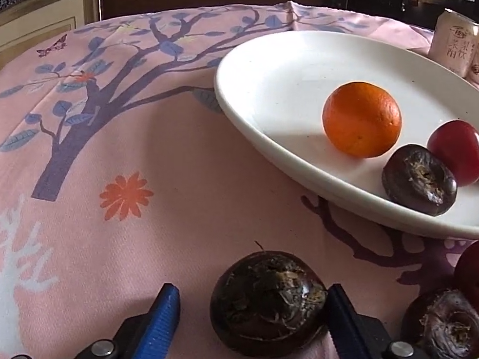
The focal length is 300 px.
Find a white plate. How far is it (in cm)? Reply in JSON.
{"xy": [275, 82], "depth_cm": 21.9}
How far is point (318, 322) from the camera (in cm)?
10.5
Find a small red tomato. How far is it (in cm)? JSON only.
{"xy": [456, 143], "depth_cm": 13.7}
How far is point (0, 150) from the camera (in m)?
0.181
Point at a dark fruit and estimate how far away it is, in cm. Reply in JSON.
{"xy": [267, 301], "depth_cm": 9.7}
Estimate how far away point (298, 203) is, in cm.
15.6
